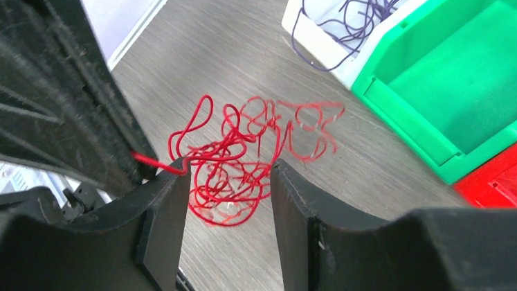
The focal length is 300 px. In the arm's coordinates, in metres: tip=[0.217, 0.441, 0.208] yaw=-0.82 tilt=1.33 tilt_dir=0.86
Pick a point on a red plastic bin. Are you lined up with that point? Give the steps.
Red plastic bin: at (495, 187)
Spot straight below the gripper: (306, 215)
Error right in the image ≈ 0.147 m
Error up in the image ≈ 0.004 m
Image right, in the arm's axes = (cos(yaw), sin(yaw)) = (cos(-0.82), sin(-0.82)) = (0.682, -0.731)
Image up, in the arm's axes = (-sin(yaw), cos(yaw)) = (0.731, 0.682)
Move = error right · image right + error up · image up = 0.147 · (0.682, -0.731) + 0.004 · (0.731, 0.682) = (0.103, -0.105) m
Target = tip + move = (0.217, 0.441) + (0.103, -0.105) = (0.320, 0.336) m
Distance to move = √(0.103² + (-0.105)²) = 0.147 m
Lined up (within 0.02 m)? 0.147 ≥ 0.02, so no
